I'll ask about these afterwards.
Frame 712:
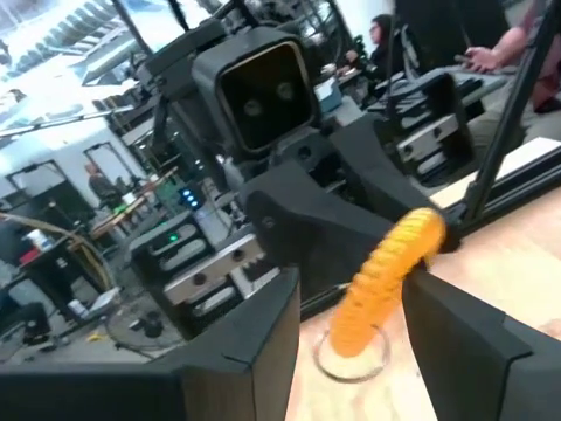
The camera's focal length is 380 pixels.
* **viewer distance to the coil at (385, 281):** 9.8 cm.
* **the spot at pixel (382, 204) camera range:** 14.1 cm.
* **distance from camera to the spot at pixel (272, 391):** 7.2 cm.
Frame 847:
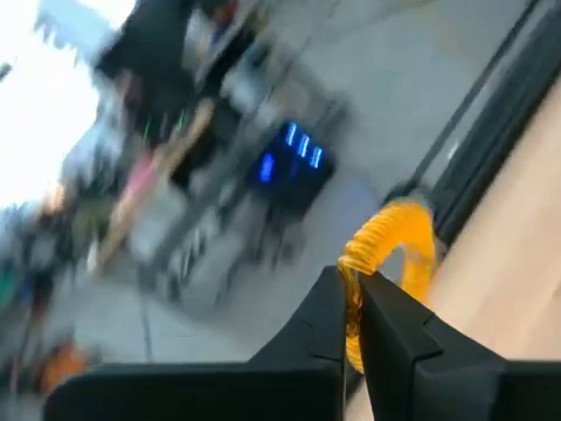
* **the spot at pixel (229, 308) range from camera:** 248.1 cm.
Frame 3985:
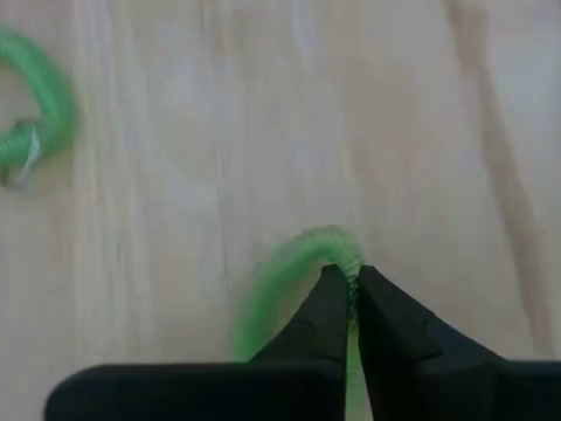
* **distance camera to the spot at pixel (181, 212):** 12.4 cm.
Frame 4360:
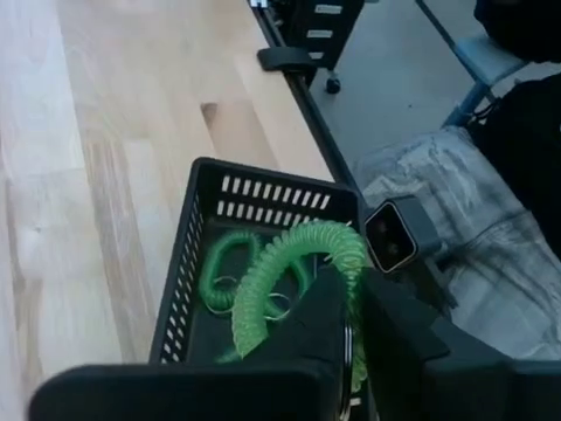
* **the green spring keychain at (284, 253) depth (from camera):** 11.4 cm.
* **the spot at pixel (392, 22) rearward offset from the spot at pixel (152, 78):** 174.8 cm.
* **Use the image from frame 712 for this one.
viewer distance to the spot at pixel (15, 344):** 392.9 cm.
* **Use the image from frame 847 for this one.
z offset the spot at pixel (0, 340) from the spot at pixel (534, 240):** 287.5 cm.
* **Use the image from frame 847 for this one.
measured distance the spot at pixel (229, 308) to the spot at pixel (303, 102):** 165.8 cm.
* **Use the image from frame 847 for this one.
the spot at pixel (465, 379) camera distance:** 4.1 cm.
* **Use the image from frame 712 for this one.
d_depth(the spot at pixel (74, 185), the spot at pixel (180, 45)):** 441.7 cm.
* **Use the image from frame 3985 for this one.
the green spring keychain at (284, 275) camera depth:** 11.7 cm.
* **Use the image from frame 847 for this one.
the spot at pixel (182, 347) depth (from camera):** 264.5 cm.
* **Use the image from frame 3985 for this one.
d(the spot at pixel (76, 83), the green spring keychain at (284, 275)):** 9.7 cm.
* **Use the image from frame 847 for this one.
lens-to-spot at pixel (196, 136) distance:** 259.2 cm.
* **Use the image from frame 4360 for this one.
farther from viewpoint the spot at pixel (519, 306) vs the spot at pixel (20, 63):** The spot at pixel (519, 306).
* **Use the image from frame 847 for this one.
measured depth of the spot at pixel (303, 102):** 300.5 cm.
